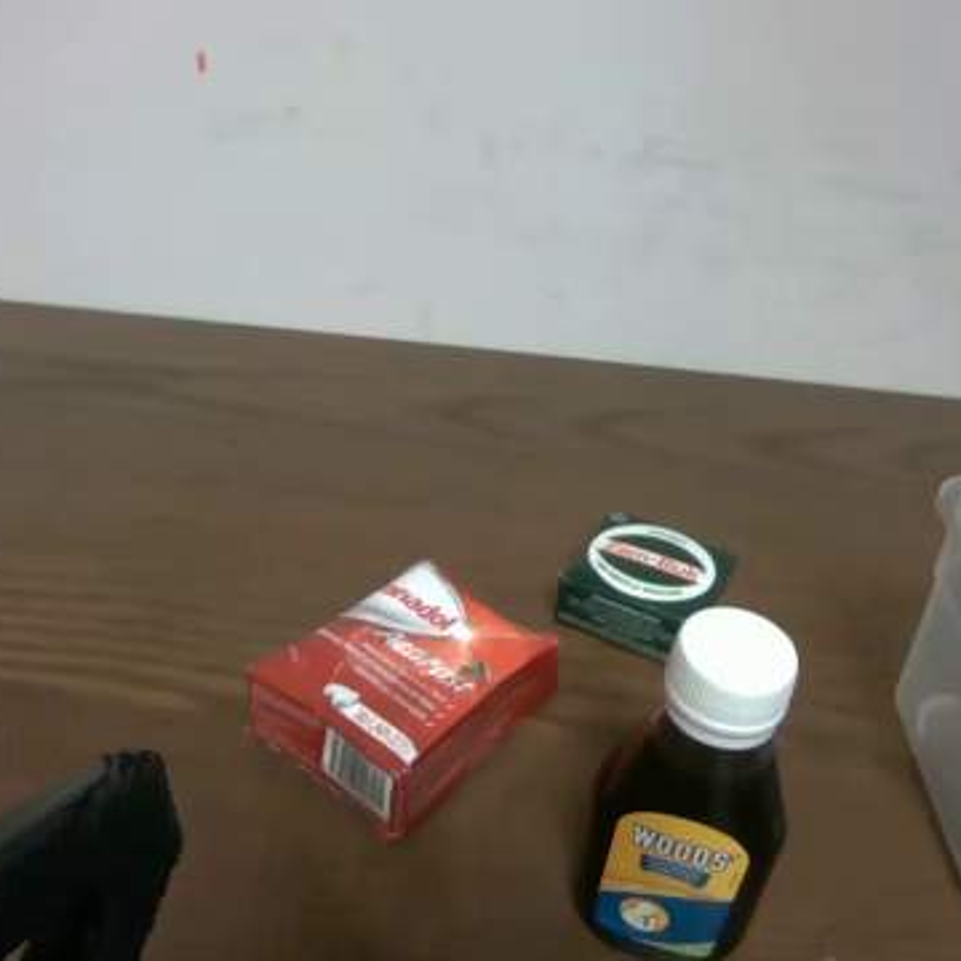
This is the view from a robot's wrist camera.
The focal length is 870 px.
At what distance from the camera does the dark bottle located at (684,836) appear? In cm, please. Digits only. 22.1
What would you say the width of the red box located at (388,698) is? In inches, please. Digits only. 3.2
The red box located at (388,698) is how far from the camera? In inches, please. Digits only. 11.1
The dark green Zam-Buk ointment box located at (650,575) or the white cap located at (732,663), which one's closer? white cap
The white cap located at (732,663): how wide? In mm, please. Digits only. 28
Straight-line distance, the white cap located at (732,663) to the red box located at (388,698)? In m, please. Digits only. 0.127
